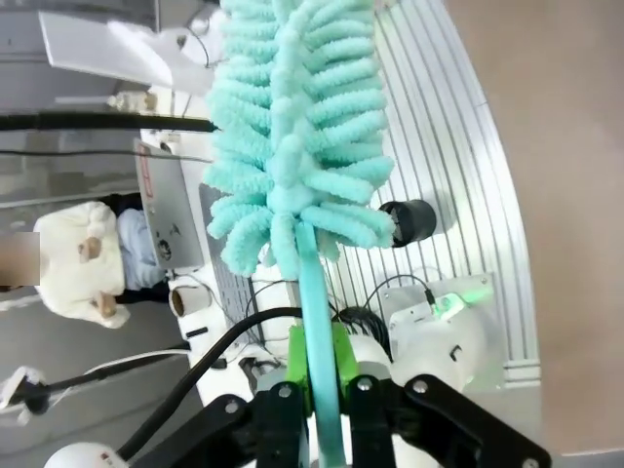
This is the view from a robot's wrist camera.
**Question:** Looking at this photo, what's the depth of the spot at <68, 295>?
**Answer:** Looks like 49.6 in.

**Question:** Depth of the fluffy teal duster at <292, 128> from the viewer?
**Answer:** The depth is 5.3 in.

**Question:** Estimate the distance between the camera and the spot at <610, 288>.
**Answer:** Estimated at 13.2 in.

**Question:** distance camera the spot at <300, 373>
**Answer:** Somewhere near 4.9 in.

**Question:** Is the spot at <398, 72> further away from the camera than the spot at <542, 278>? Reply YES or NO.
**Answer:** YES

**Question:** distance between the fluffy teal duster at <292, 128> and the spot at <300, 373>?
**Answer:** I get 3.8 in.

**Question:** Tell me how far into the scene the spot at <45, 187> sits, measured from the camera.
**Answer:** The depth is 75.3 in.

